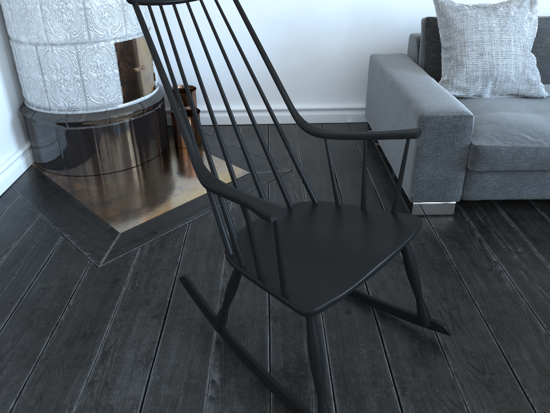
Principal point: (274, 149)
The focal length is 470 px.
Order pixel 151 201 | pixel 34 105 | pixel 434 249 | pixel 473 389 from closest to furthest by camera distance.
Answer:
1. pixel 473 389
2. pixel 434 249
3. pixel 151 201
4. pixel 34 105

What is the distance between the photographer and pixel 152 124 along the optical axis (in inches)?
102

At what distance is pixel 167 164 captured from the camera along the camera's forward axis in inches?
101

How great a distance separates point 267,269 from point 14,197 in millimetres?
1632

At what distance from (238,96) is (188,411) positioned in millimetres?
2057

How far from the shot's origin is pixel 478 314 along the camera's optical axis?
155cm

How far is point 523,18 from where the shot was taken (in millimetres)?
2323

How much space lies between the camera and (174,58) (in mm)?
2922

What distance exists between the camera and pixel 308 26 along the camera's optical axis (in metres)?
2.85

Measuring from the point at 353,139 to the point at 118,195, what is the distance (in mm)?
1335

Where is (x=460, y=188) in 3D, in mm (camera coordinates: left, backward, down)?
(-788, -2009, 163)

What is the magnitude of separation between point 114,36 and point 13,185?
0.91 metres

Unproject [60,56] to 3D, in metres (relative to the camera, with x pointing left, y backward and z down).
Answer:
(1.01, -2.22, -0.44)

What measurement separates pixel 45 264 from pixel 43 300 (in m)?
0.21

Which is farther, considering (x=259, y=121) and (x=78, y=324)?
(x=259, y=121)

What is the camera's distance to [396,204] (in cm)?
139

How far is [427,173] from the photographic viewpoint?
1974mm

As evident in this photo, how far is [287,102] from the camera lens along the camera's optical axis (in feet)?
4.96

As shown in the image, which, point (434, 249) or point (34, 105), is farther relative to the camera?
point (34, 105)

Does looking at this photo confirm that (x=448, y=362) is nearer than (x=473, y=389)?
No

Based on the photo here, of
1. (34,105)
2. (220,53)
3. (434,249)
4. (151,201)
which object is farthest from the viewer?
(220,53)

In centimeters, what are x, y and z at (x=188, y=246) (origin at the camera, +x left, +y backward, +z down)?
(35, -190, 39)

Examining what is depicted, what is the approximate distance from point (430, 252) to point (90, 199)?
60.7 inches
